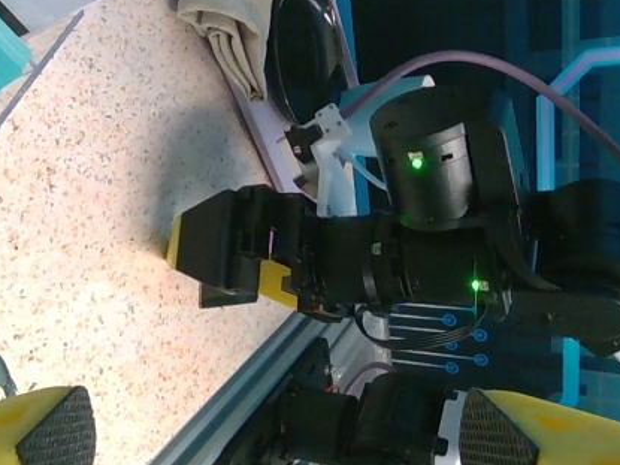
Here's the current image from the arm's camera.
Camera distance of the surface at (256,20)?
Answer: Approximately 38.2 cm.
In terms of distance from the camera, does the surface at (341,238) exceed the surface at (592,389)? True or false?
Answer: False.
At what distance from the camera does the surface at (73,325) appear?
Answer: Approximately 31.5 cm.
Estimate the real-world distance between the surface at (502,20) and the surface at (203,12).
Answer: Approximately 40.4 cm.
Of the surface at (132,257) and the surface at (502,20), which one is farther from the camera?
Answer: The surface at (502,20).
